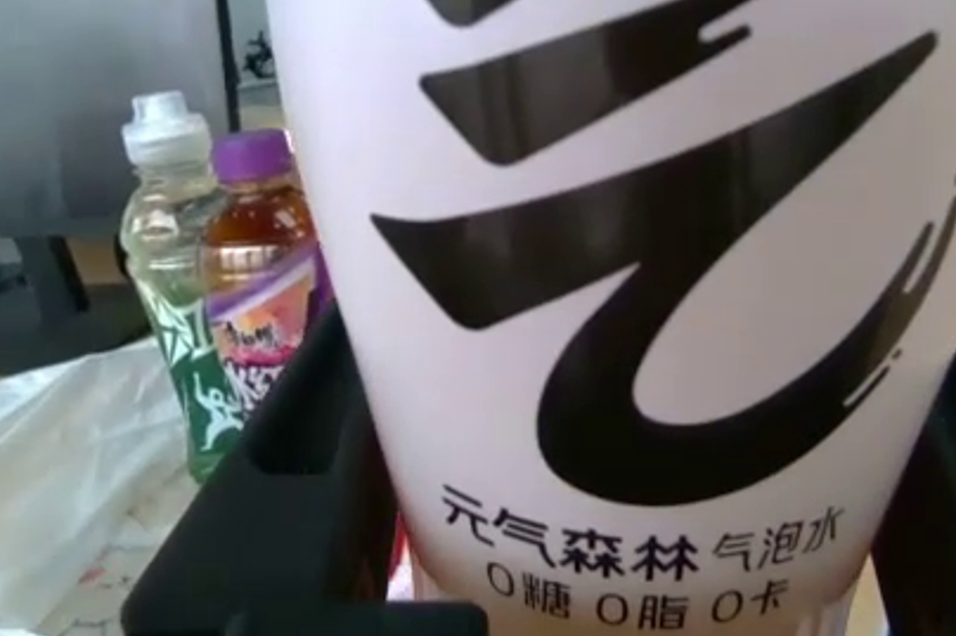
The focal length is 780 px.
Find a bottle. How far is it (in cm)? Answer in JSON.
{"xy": [169, 143], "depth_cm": 39.8}
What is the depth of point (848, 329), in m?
0.063
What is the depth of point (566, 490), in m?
0.071
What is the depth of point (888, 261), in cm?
6.0
